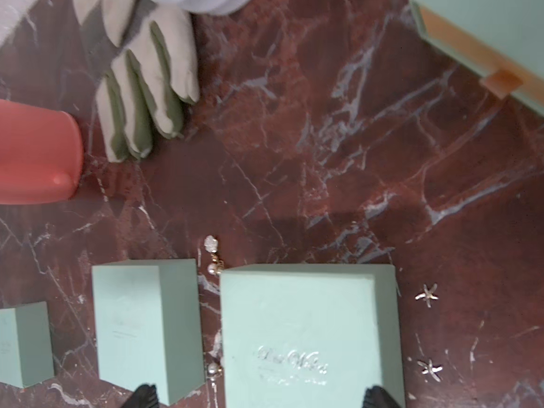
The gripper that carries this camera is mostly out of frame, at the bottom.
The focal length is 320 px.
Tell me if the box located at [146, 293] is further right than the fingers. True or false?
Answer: false
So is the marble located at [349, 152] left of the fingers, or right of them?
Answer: Going by the photo, right.
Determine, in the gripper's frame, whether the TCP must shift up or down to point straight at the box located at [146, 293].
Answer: In gripper coordinates, the vertical direction toward the box located at [146, 293] is down.
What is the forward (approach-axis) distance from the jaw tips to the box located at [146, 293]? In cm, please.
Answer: Around 12.0 centimetres forward.
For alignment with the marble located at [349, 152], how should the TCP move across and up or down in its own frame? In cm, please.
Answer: It's 5.0 centimetres right and 3.9 centimetres up in the gripper's frame.
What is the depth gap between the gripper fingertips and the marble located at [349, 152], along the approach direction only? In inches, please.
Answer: Around 4.4 inches forward.
